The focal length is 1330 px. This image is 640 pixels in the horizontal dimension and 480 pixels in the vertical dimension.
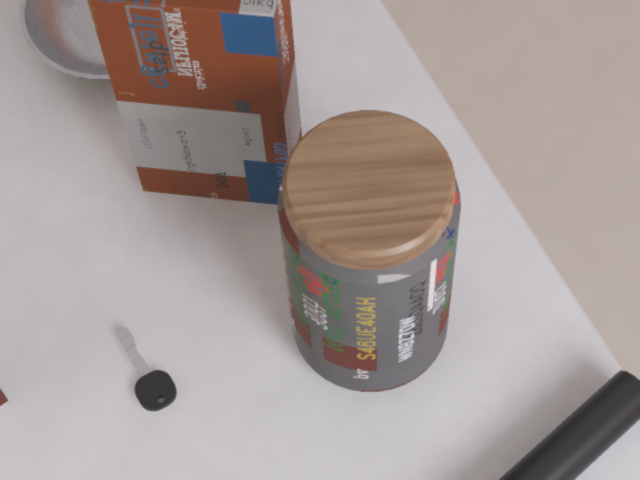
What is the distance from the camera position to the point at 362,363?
0.652 metres

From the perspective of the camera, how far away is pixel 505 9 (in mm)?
1843

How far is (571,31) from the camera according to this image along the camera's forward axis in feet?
5.974

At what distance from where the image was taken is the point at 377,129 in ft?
1.943

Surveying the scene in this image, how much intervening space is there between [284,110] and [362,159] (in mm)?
95

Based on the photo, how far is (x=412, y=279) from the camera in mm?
583

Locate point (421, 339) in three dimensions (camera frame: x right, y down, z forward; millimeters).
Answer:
(50, 49, 647)

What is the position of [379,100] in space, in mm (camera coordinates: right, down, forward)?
(35, -82, 780)

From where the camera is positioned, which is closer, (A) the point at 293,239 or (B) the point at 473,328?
(A) the point at 293,239

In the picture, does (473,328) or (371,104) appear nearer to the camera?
(473,328)

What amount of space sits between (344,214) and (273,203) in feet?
0.586

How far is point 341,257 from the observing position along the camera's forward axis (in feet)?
1.862

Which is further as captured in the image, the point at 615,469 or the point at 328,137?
the point at 615,469

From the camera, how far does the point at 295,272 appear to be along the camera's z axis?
606 mm

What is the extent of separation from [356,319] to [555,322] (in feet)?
0.477

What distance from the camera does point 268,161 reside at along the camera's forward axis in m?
0.708

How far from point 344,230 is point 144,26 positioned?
14.2cm

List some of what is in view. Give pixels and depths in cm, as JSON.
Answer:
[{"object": "jar", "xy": [369, 248], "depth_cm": 56.3}]
